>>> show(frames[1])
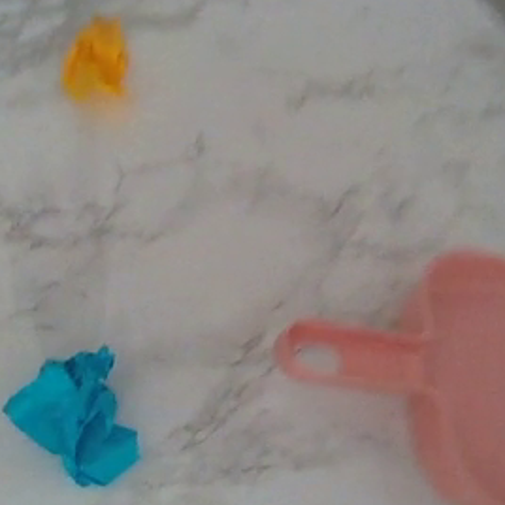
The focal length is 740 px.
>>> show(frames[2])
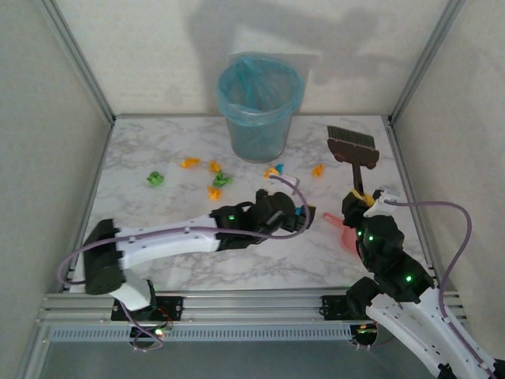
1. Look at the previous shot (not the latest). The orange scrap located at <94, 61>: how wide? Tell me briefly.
Best guess: 0.034 metres.
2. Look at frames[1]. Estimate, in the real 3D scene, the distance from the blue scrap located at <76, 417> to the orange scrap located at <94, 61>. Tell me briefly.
Best guess: 0.199 metres.
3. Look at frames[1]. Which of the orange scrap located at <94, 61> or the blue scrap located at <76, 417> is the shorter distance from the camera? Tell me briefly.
That would be the blue scrap.
